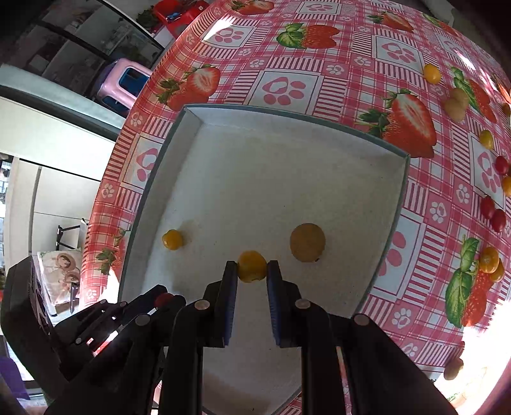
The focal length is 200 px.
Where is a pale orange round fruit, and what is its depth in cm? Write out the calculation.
Location: (307, 242)
Opposite edges: (307, 222), (307, 262)
Size in the image = 262 - 222 = 40 px
Physical size ≈ 2.7 cm
Distance from the camera = focal length * physical size / size in the image = 200 * 2.7 / 40 = 13.5 cm
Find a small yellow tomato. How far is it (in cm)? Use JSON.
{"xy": [172, 239], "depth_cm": 17.6}
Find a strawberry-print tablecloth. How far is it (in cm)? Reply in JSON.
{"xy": [319, 79], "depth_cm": 16.0}
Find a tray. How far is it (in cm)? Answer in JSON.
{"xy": [271, 159], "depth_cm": 16.5}
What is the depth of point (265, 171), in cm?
16.6
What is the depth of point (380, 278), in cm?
12.4
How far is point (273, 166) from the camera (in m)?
0.164
